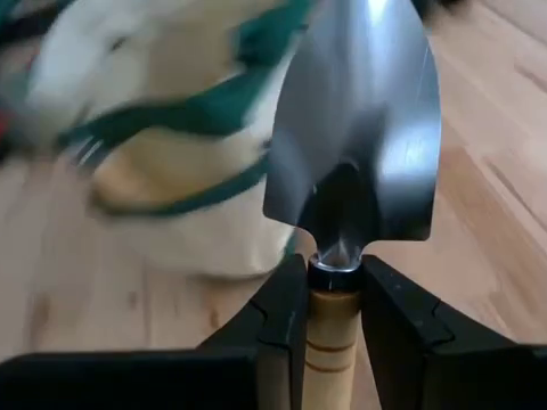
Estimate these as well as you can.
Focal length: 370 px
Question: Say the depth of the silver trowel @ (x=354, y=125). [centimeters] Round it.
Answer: 9 cm

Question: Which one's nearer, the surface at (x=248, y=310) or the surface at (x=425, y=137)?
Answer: the surface at (x=248, y=310)

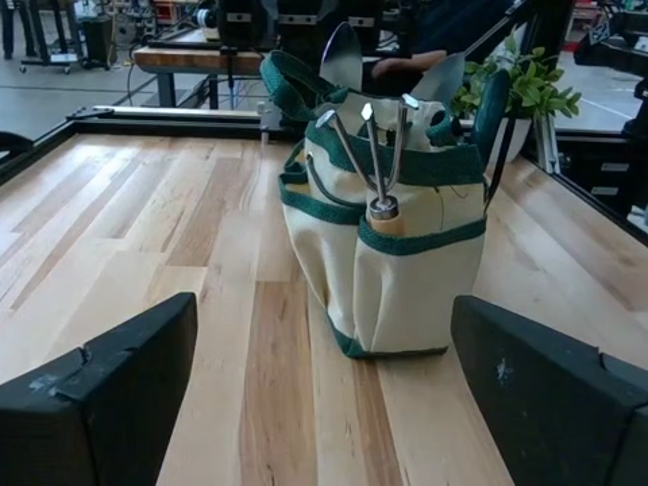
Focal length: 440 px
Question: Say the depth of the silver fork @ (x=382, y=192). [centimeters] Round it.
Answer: 24 cm

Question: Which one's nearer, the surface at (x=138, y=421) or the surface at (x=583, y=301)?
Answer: the surface at (x=138, y=421)

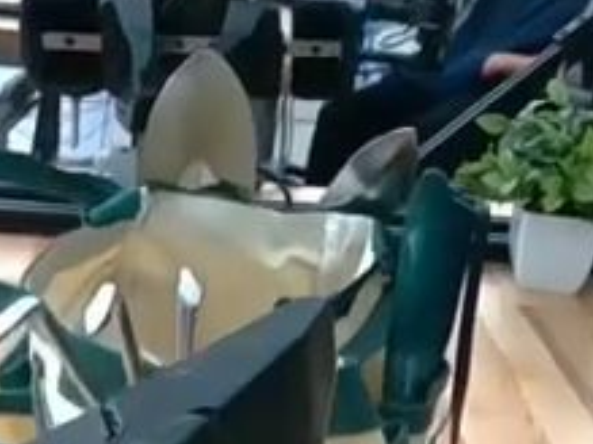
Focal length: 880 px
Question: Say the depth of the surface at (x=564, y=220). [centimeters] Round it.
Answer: 69 cm

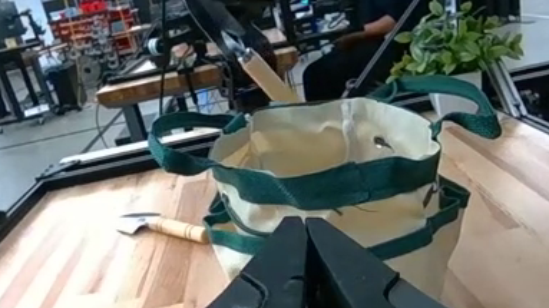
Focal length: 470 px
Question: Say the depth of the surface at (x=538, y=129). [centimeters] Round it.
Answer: 64 cm

